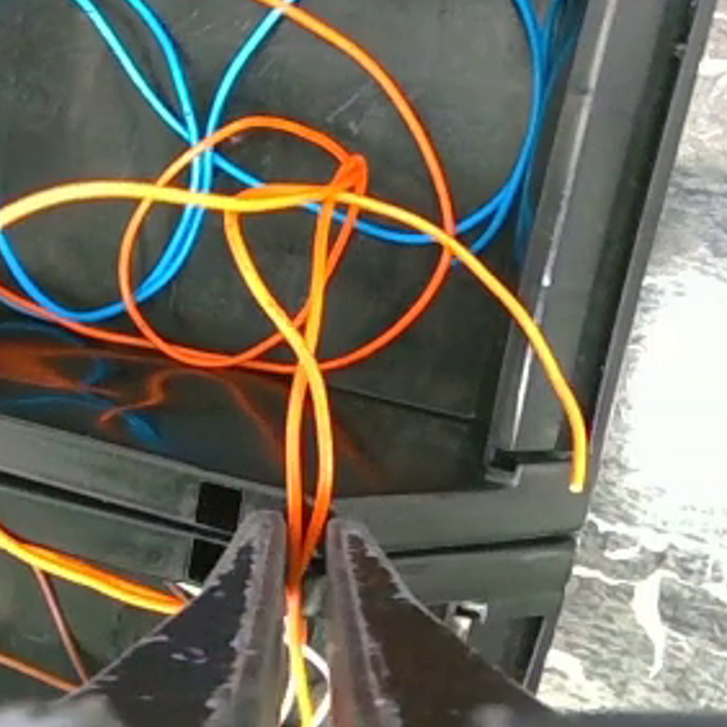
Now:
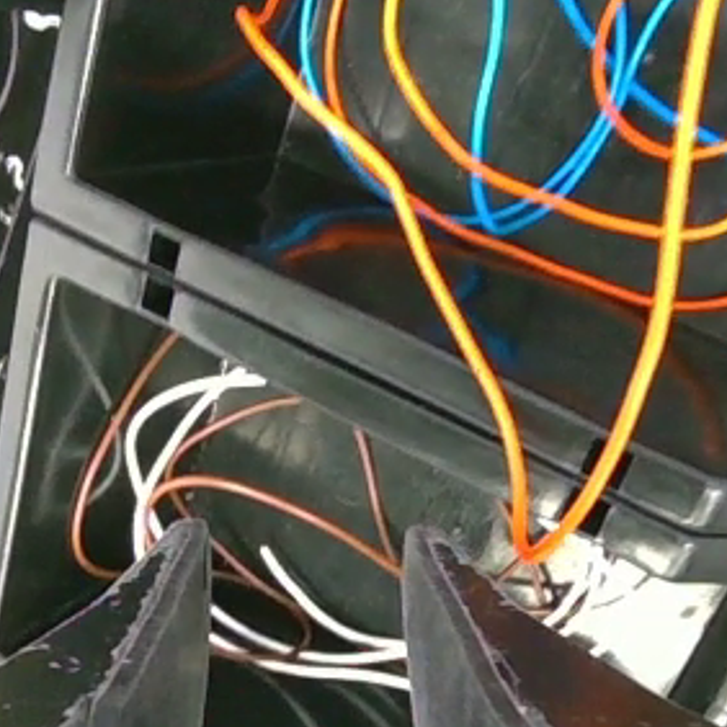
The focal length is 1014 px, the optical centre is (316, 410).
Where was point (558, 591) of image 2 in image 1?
hidden
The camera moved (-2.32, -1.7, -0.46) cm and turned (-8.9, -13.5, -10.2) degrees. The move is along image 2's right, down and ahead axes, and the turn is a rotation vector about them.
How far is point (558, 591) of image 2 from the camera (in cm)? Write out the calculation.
In image 1: hidden, so can't triangulate
Depth by eye ≈ 24.9 cm
